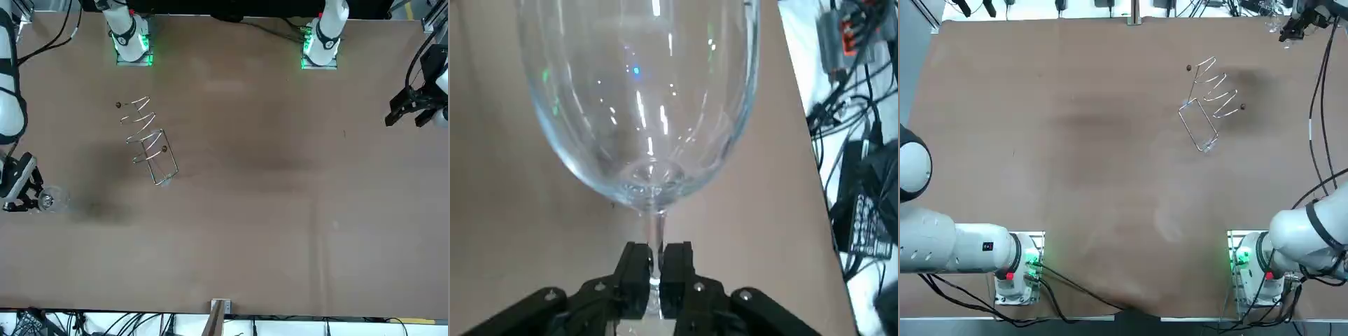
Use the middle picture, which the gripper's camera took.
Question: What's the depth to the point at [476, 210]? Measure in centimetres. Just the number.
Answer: 33.1

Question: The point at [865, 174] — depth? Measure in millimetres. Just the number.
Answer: 440

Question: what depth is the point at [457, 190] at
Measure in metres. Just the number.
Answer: 0.328

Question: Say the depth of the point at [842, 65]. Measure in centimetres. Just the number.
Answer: 43.9

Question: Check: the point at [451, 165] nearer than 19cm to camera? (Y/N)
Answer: N

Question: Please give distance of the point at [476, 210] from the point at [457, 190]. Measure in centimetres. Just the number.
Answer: 3.2

